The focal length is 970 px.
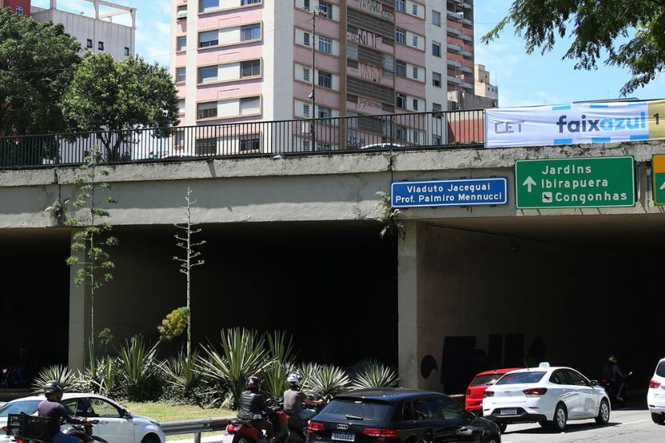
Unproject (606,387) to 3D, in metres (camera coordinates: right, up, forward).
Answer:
(8.69, -5.25, 30.81)

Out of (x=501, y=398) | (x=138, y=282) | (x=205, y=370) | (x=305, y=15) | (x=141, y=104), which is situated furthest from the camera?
(x=305, y=15)

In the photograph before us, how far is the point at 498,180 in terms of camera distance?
2647cm

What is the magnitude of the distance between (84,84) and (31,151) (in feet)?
56.1

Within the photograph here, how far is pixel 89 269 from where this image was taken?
30.9m

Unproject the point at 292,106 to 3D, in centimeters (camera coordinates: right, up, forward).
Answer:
(-295, 845, 7143)

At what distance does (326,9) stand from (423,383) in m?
51.9

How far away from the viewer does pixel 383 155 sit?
2770cm

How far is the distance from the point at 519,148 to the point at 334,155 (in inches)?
210

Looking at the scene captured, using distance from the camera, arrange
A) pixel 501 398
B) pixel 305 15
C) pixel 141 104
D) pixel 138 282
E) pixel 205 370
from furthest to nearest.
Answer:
pixel 305 15 → pixel 141 104 → pixel 138 282 → pixel 205 370 → pixel 501 398

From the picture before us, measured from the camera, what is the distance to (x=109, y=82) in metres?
49.6

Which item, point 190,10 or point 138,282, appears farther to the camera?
point 190,10

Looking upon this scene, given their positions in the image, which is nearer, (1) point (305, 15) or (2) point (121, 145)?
(2) point (121, 145)

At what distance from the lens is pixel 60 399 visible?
44.3 feet

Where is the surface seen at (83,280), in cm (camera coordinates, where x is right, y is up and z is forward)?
(-783, -187, 3065)

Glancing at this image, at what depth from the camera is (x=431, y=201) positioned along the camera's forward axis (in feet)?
89.0

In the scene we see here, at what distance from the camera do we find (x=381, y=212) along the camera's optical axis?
2763cm

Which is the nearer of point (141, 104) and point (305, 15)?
point (141, 104)

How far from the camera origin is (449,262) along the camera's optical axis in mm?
29771

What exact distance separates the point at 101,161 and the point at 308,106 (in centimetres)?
4335

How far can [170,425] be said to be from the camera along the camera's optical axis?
18855 mm

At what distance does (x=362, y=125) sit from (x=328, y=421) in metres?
55.9

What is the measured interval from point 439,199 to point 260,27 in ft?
154
